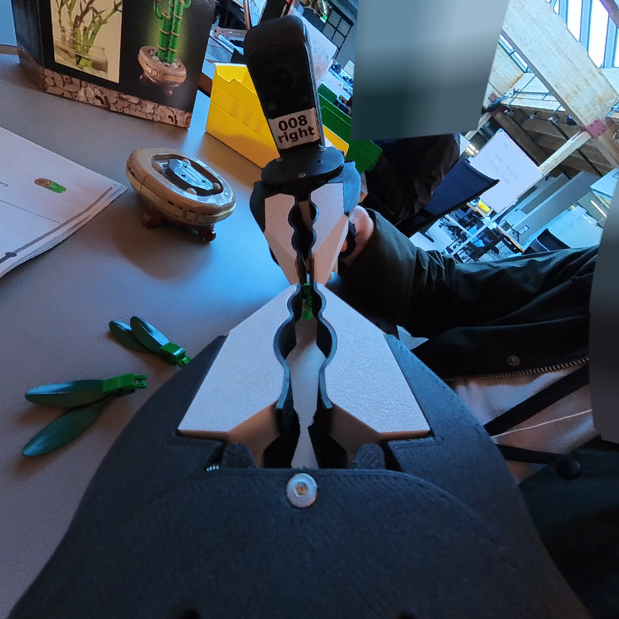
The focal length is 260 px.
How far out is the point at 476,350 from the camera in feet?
1.113

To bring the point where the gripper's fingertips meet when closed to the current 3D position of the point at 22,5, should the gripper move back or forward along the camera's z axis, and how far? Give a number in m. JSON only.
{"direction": "forward", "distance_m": 0.121}

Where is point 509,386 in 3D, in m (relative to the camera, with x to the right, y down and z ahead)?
(0.238, 0.091, 0.310)

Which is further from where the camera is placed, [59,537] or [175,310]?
[175,310]

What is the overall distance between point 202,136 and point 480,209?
4818mm

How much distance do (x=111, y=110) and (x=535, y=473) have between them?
0.672 metres

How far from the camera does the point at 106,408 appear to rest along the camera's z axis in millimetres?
159

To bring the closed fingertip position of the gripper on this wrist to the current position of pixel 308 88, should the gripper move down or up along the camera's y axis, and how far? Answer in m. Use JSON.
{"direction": "up", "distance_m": 0.149}

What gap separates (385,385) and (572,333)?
0.338 m

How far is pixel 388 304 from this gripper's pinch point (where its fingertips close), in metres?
0.249

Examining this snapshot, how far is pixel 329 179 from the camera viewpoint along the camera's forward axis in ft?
0.697

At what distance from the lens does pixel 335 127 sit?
78.2 cm

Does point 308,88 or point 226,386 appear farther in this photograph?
point 308,88

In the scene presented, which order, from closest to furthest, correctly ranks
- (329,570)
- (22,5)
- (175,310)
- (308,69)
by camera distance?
(329,570) → (308,69) → (175,310) → (22,5)

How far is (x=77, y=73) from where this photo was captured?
314 millimetres

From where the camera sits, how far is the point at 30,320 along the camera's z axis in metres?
0.165

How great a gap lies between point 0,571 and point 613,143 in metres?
7.584

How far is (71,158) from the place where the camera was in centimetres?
26.8

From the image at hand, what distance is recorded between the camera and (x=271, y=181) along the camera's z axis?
0.708 feet

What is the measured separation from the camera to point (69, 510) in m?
0.127

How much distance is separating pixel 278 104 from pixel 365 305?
0.245m

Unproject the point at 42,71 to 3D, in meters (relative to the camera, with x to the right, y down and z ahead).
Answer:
(-0.304, -0.272, 0.296)

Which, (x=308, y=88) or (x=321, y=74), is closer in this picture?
(x=308, y=88)

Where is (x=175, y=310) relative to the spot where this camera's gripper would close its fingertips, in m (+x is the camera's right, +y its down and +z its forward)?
(-0.116, 0.015, 0.072)

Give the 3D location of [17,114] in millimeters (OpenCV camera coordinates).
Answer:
(-298, -199, 265)

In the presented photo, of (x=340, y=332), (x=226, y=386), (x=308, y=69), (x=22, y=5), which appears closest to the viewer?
(x=226, y=386)

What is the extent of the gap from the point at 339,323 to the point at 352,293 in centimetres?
27.9
